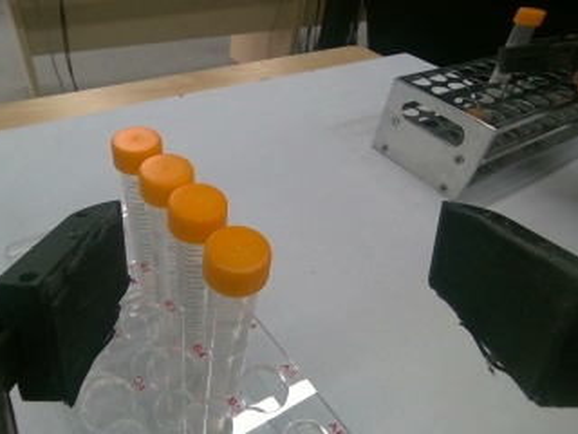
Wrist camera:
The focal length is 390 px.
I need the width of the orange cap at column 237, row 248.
0.019 m
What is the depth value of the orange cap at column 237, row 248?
0.120 m
